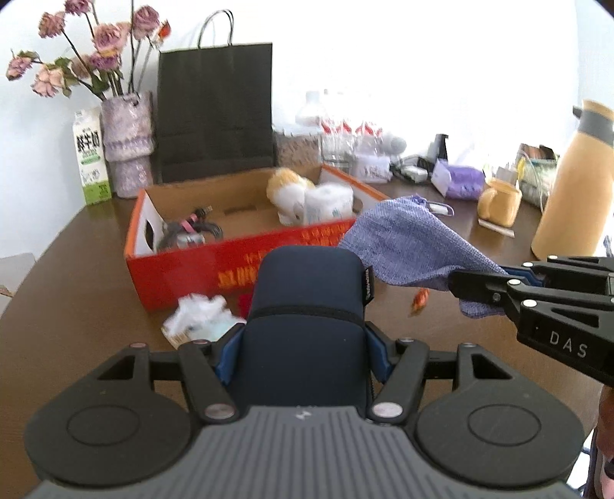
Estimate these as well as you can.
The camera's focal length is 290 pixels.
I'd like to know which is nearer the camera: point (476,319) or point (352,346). point (352,346)
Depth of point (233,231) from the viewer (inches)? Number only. 17.0
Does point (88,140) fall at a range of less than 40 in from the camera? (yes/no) Yes.
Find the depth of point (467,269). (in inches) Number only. 6.4
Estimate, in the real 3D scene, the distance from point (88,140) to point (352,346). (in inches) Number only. 27.5
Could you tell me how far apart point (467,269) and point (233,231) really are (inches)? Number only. 13.7
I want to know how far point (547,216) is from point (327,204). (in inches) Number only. 16.3
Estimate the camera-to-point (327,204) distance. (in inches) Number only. 13.2
